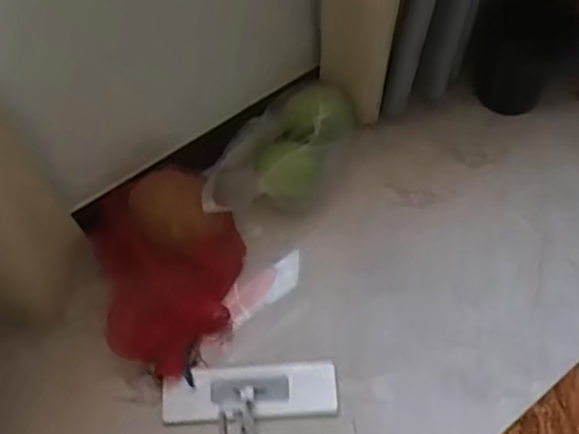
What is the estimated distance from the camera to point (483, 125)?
157.7cm

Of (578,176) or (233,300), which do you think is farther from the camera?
(578,176)

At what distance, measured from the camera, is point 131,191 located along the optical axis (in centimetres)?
136.1

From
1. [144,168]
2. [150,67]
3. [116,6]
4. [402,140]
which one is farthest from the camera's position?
[402,140]

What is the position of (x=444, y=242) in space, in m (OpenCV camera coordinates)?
(0.347, 0.057, 1.377)

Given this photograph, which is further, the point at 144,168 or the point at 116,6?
the point at 144,168

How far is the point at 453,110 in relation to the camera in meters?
1.57

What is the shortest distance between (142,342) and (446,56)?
95.1cm

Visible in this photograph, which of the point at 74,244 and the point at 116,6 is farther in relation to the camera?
the point at 74,244

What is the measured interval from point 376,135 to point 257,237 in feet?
1.31

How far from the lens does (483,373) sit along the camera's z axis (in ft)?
4.26

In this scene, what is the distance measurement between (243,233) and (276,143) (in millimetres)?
250

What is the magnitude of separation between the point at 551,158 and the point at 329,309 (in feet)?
2.29

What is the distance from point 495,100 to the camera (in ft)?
5.02

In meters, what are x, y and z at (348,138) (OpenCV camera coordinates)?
(0.145, -0.191, 1.510)

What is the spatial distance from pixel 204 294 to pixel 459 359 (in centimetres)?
56.3

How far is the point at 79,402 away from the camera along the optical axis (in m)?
1.28

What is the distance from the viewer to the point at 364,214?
1.43m

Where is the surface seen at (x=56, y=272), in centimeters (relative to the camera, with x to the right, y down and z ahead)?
(-49.3, 11.7, 131.4)

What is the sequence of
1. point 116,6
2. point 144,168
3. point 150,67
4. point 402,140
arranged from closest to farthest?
point 116,6 < point 150,67 < point 144,168 < point 402,140

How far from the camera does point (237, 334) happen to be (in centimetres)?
135.1

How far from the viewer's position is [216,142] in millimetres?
1475

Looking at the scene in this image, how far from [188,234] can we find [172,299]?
0.474ft
